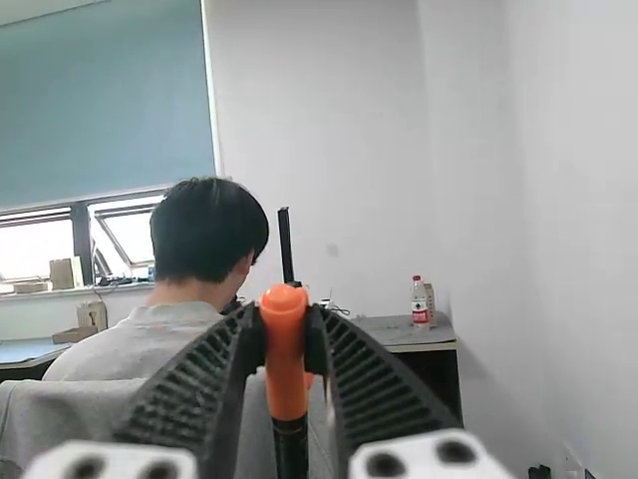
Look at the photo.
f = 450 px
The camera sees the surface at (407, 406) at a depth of 0.09 m.
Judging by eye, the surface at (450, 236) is 1.77 m from the camera.
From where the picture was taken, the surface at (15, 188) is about 2.44 m away.
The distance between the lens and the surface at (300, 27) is 2.02 m.
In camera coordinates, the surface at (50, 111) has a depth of 2.38 m.
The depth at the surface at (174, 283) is 0.68 m.
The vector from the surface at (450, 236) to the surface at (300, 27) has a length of 1.13 m.
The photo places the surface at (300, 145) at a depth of 2.04 m.
